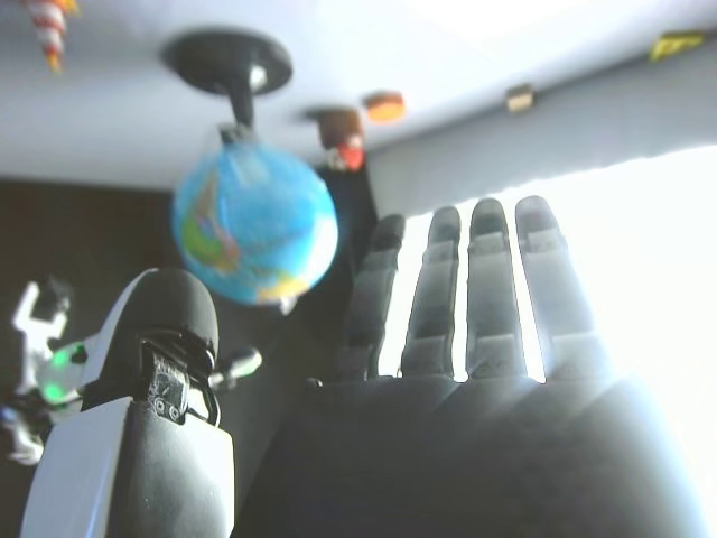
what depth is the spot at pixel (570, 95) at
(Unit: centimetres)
About 49.2 cm.
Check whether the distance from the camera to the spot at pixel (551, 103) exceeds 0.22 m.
Yes.
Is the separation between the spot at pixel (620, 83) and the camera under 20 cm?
No.
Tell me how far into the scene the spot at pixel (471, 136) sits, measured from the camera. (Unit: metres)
Around 0.580 m.
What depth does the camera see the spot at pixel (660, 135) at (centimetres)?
45.5 cm.
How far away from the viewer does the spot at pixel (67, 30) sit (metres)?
I'd say 0.248 m.
